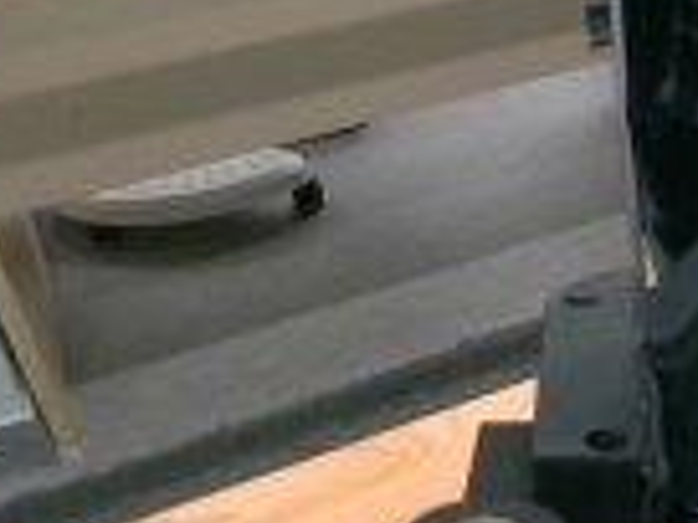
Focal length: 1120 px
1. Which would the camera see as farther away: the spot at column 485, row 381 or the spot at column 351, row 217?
The spot at column 351, row 217.
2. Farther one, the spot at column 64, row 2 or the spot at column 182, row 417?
The spot at column 182, row 417.
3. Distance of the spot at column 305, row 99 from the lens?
1.44 metres.
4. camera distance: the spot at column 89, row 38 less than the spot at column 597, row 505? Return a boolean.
False
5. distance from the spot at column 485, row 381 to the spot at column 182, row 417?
0.40 metres.
